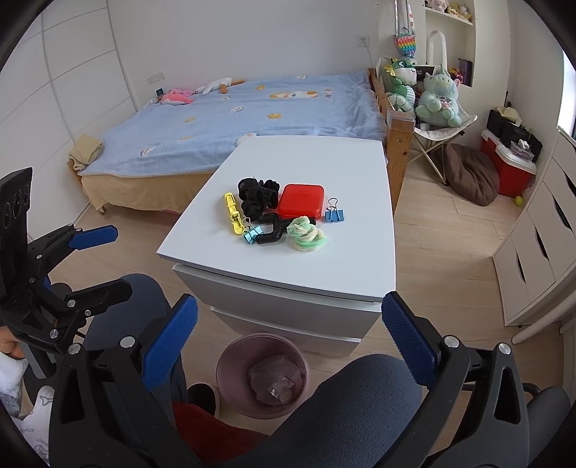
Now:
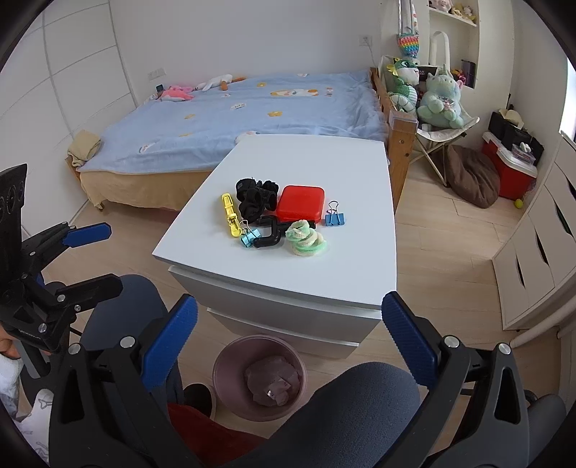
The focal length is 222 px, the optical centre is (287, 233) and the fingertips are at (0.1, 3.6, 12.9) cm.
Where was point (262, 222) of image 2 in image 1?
[264, 220]
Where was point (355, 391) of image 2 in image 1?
[357, 385]
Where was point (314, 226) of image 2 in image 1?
[315, 222]
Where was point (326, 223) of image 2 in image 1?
[326, 219]
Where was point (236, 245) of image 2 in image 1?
[239, 242]
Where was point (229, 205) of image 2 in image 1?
[231, 204]
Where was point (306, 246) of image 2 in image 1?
[307, 241]
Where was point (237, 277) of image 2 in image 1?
[240, 272]
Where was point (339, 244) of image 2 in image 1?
[339, 239]
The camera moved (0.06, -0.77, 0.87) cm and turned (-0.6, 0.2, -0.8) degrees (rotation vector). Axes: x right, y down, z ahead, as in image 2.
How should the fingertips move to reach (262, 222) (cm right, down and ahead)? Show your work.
Match in image 1: (264, 220)
Lens distortion: small
Corrected for the turn = (264, 220) rotated by (0.6, -0.2, 0.8) degrees = (263, 217)
Disparity in y = 217 − 222 = -5 px, too small to triangulate
Depth by eye ≈ 30.4 cm
Right of the camera = (x − centre x) × depth ÷ focal length = (262 − 287) × 30.4 ÷ 222 = -3.4 cm
Down from the camera = (y − centre y) × depth ÷ focal length = (222 − 233) × 30.4 ÷ 222 = -1.5 cm
Offset = (right, down, depth) − fingertips = (-3.4, -1.5, 30.4) − (0.1, 3.6, 12.9) = (-3.5, -5.1, 17.5) cm
Would the fingertips close on that exact spot? no
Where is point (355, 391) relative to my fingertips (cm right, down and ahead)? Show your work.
Match in image 1: (357, 385)
Lens distortion: too large to triangulate
Depth by eye ≈ 17.0 cm
Right of the camera ≈ 6.7 cm
Down from the camera ≈ 15.6 cm
Offset = (right, down, depth) − fingertips = (6.7, 15.6, 17.0) − (0.1, 3.6, 12.9) = (6.6, 12.0, 4.1) cm
Would the fingertips close on that exact spot? no
